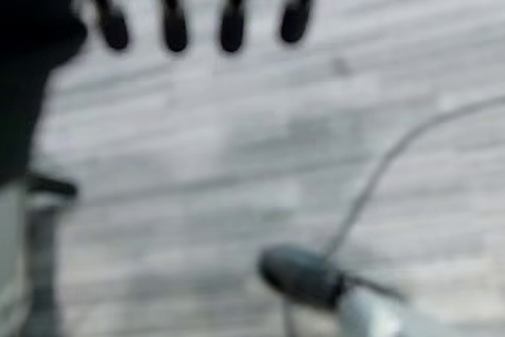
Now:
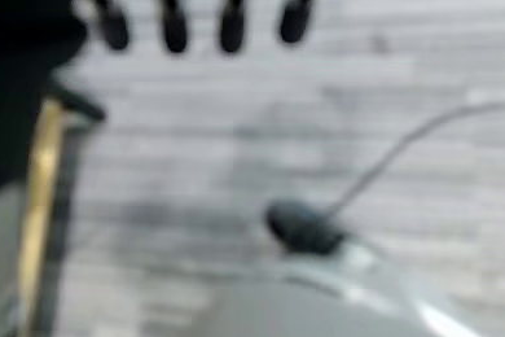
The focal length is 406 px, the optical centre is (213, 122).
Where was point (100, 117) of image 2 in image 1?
[72, 192]
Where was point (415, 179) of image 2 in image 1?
[405, 198]
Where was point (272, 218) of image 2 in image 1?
[266, 268]
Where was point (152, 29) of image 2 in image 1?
[113, 92]
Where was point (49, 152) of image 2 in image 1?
hidden
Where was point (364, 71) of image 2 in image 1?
[330, 96]
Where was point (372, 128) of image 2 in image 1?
[350, 153]
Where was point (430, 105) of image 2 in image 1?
[403, 118]
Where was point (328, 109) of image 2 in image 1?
[301, 141]
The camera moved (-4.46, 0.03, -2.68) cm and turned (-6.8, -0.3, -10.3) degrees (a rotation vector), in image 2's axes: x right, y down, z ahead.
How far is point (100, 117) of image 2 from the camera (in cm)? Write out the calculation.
In image 1: (72, 192)
Lens distortion: small
Without the rotation = (72, 192) rotated by (6.8, 0.3, 10.3) degrees = (70, 118)
Disparity in x = 70 - 100 = -30 px
Pixels from centre = 70 - 213 = -143 px
Depth = (focal length * move right - pixels from centre * move ahead) / disparity = (406 * (-4.46) - (-143) * (-2.68)) / (-30) = (-1810.76 - 383.24) / (-30) = -2194 / (-30) = 73.1 cm
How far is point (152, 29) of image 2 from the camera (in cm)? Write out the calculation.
In image 1: (113, 92)
Lens distortion: small
Without the rotation = (113, 92) rotated by (6.8, 0.3, 10.3) degrees = (125, 26)
Disparity in x = 125 - 152 = -27 px
Pixels from centre = 125 - 213 = -88 px
Depth = (focal length * move right - pixels from centre * move ahead) / disparity = (406 * (-4.46) - (-88) * (-2.68)) / (-27) = (-1810.76 - 235.84) / (-27) = -2046.6 / (-27) = 75.8 cm
